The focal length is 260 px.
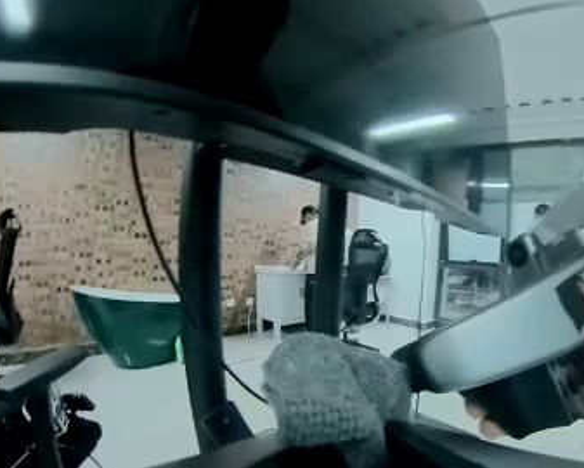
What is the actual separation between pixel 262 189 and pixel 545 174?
362.1 centimetres

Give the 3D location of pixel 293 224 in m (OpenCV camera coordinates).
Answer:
(0.021, -0.131, 3.641)

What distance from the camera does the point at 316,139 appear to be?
226 mm

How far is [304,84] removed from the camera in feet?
0.72

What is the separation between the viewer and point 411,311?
3.37 m

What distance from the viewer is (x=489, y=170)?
51.0 centimetres

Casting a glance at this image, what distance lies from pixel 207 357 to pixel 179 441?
1354 mm

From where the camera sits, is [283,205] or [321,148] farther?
[283,205]

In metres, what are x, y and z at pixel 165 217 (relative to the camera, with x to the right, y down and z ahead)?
(-1.303, -0.199, 2.775)

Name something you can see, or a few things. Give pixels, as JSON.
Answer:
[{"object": "brick wall", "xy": [71, 203]}, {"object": "cloth", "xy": [326, 385]}]

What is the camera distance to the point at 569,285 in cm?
6.7

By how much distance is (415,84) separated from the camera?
1.043 feet

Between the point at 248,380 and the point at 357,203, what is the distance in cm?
291.1

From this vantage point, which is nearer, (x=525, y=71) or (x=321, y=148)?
(x=321, y=148)

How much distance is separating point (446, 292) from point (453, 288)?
0.12 metres

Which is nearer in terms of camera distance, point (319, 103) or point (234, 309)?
point (319, 103)

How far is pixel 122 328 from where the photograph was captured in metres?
1.98

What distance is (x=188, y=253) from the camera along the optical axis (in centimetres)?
30.4
